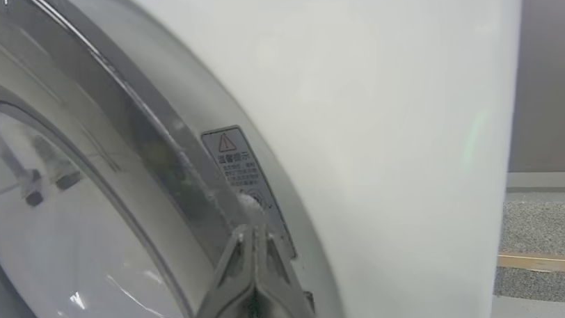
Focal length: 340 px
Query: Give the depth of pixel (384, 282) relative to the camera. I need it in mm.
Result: 154
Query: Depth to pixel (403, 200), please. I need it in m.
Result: 0.138
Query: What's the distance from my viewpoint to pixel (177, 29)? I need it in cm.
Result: 14.8
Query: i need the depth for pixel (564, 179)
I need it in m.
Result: 0.919
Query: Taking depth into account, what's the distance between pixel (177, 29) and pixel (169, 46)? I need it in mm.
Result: 14
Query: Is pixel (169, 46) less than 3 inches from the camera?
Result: nope
